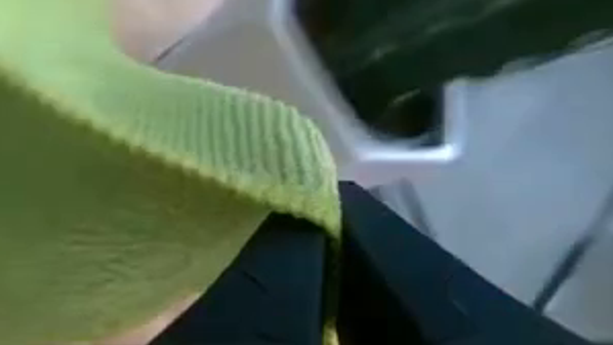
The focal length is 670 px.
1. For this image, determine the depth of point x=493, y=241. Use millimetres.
2245
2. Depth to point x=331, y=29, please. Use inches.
12.5
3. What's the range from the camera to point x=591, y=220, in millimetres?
2833
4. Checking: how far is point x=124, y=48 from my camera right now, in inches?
15.3
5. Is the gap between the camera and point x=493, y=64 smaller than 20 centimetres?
no
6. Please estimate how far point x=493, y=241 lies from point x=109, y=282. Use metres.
2.203
